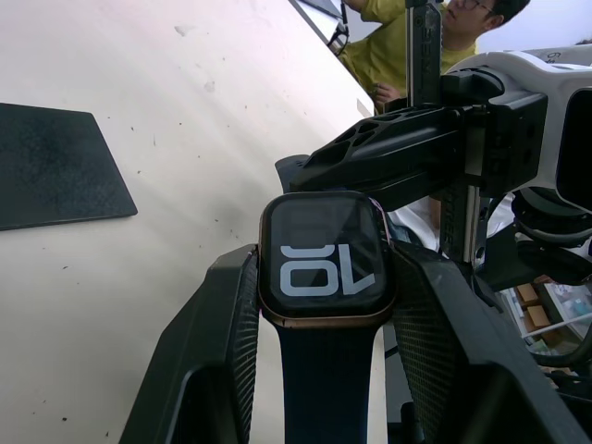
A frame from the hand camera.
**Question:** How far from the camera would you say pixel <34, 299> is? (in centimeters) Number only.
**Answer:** 12.1

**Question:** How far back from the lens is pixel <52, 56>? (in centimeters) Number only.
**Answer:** 18.0

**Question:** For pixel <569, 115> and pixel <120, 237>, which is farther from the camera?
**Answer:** pixel <120, 237>

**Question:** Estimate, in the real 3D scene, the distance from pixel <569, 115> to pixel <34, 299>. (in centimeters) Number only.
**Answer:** 19.5

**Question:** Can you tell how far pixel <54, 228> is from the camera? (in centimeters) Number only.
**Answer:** 13.8

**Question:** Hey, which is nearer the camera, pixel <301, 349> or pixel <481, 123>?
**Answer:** pixel <301, 349>

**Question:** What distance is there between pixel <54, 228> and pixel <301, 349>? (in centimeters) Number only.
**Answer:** 11.1

